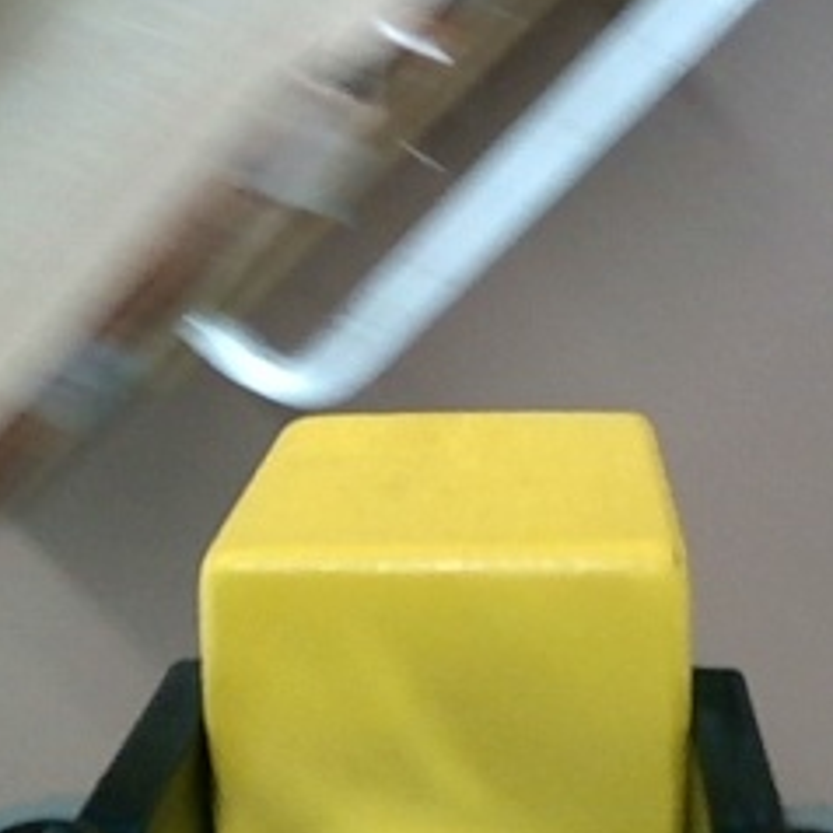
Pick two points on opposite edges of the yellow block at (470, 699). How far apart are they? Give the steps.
Physical span ~ 4.9 cm
Opposite edges: (209, 703), (688, 696)
Span in pixels = sqrt((688 - 209)**2 + (703 - 696)**2) = 479 px
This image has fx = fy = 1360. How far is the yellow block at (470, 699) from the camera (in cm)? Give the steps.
Depth = focal length * physical span / span in pixels = 1360 * 4.9 / 479 = 13.9 cm
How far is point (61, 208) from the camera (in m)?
0.332
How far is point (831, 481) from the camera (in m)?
0.451
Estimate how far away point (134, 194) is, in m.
0.331
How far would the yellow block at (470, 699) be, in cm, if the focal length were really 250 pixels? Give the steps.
Depth = focal length * physical span / span in pixels = 250 * 4.9 / 479 = 2.6 cm
